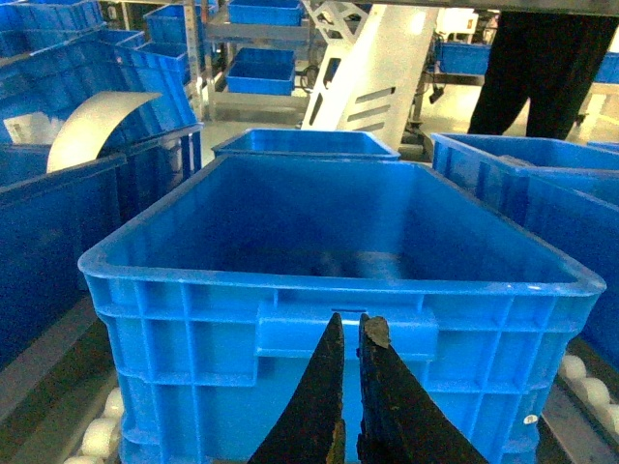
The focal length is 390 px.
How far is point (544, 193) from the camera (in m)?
0.544
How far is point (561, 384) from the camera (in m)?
0.417
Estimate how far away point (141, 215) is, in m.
0.315
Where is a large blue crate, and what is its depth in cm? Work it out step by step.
Position in the image: (218, 289)
Edge pixels: (96, 310), (590, 308)
Size in the image = sqrt((590 - 96)^2 + (310 - 308)^2) = 494 px
Real size: about 29.5 cm
Depth = focal length * real size / size in the image = 390 * 29.5 / 494 = 23.3 cm
